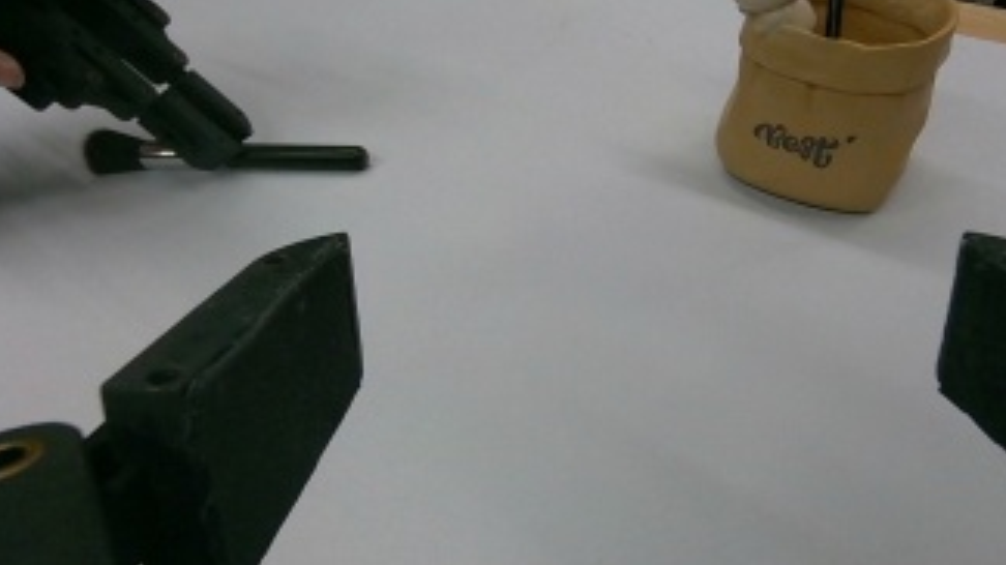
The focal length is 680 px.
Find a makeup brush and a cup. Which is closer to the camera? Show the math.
Makeup brush: at (116, 153), depth ≈ 33.7 cm
Cup: at (824, 116), depth ≈ 25.1 cm
Compare the depths: 25.1 < 33.7
Closer to the camera: cup
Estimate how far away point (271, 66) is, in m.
0.42
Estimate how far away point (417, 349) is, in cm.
24.2
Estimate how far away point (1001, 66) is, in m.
0.36
